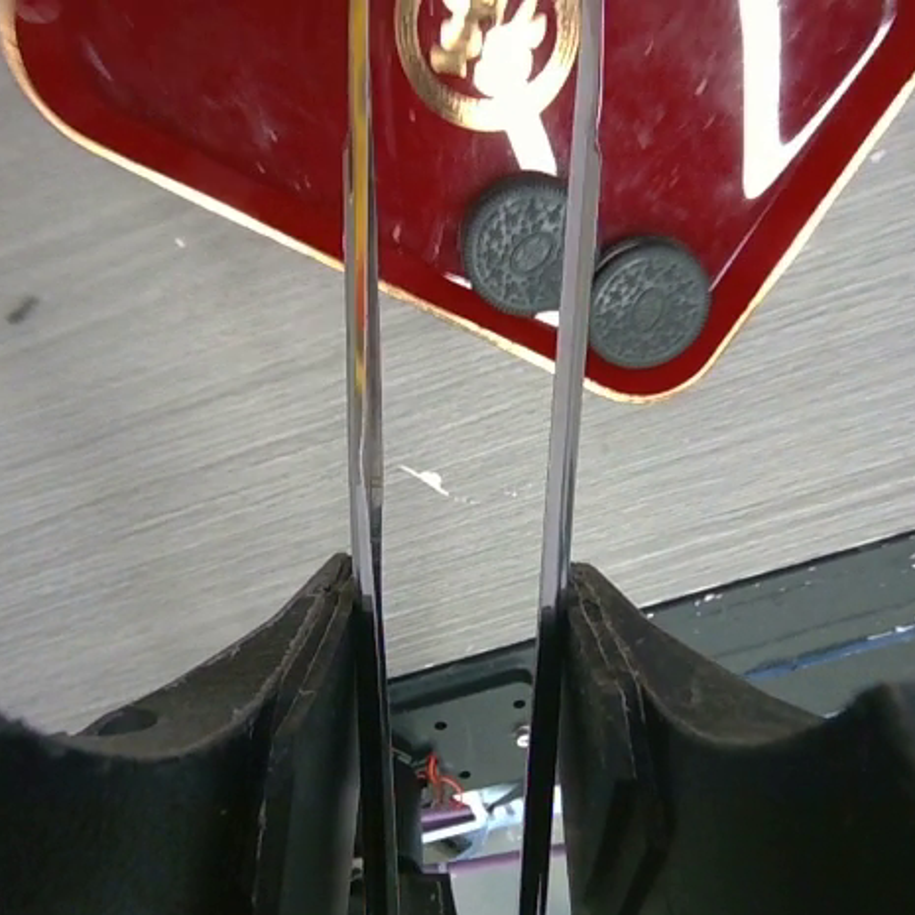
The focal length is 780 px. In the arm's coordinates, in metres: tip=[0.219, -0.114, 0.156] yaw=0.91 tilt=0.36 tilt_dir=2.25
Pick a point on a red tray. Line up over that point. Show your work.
Red tray: pixel (744, 107)
Where the gripper would land: (432, 316)
Error right in the image ≈ 0.103 m
Error up in the image ≈ 0.070 m
Image right, in the arm's axes = (cos(yaw), sin(yaw)) = (cos(0.91), sin(0.91)) = (0.614, 0.790)
Image up, in the arm's axes = (-sin(yaw), cos(yaw)) = (-0.790, 0.614)
Move = error right * image right + error up * image up = 0.103 * (0.614, 0.790) + 0.070 * (-0.790, 0.614) = (0.008, 0.124) m
Goal = tip + move = (0.219, -0.114) + (0.008, 0.124) = (0.227, 0.010) m
Length of the move = sqrt(0.008^2 + 0.124^2) = 0.124 m
Already lined up (within 0.02 m)? 0.124 >= 0.02, so no
